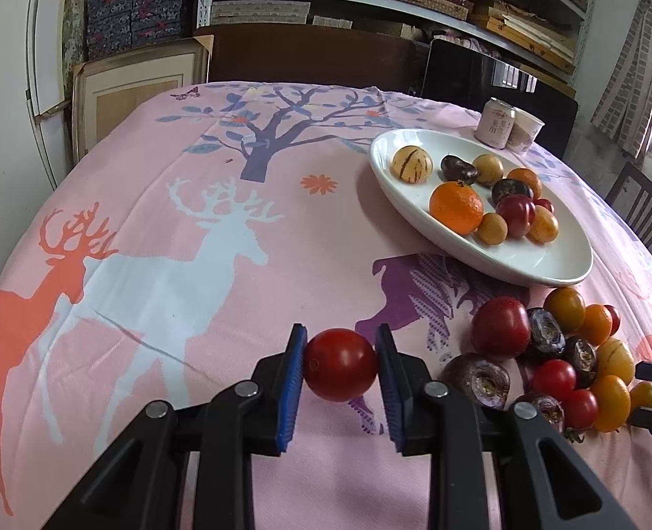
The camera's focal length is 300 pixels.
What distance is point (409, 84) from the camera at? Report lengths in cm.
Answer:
roughly 106.3 centimetres
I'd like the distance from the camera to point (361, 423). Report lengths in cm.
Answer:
roughly 12.9 centimetres
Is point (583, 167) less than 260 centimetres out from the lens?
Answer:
yes
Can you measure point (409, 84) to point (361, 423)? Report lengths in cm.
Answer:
roughly 130.3 centimetres
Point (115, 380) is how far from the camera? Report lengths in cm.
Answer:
roughly 11.5 centimetres
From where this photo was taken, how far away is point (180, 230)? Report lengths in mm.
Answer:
roughly 199 millimetres
